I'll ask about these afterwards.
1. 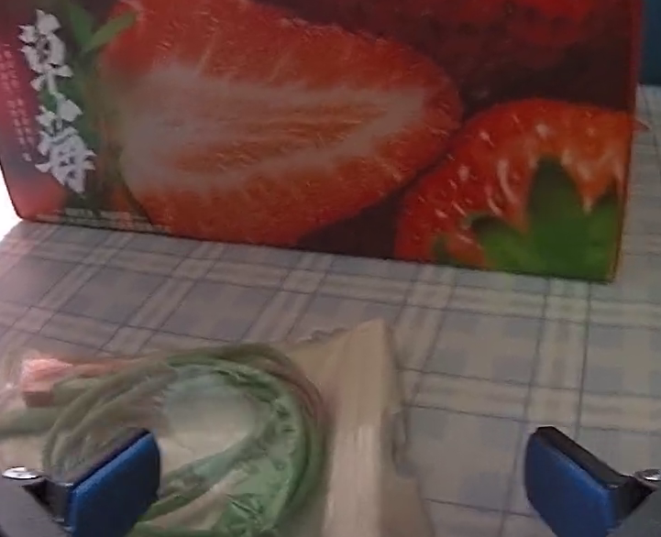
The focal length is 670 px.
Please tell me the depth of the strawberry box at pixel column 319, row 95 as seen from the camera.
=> 24.4 cm.
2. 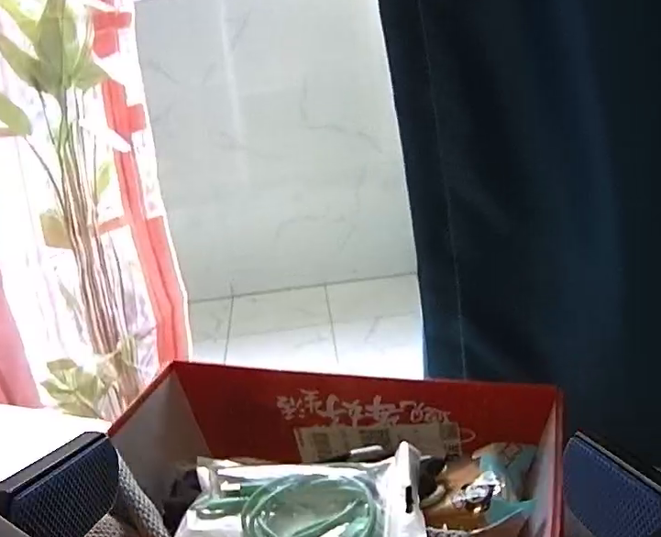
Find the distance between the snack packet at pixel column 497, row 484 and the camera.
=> 38.7 cm.
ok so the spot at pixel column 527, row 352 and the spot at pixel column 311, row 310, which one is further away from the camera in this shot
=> The spot at pixel column 311, row 310.
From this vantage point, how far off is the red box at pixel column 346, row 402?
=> 50.1 cm.
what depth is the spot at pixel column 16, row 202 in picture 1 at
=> 34.3 cm.
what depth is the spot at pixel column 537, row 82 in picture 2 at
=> 46.1 cm.
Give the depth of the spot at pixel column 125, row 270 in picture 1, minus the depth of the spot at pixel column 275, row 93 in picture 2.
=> -174.7 cm.
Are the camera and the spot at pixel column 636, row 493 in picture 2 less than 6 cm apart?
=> No.
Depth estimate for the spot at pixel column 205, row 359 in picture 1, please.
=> 22.5 cm.
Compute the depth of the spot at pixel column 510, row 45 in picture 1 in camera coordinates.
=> 20.9 cm.
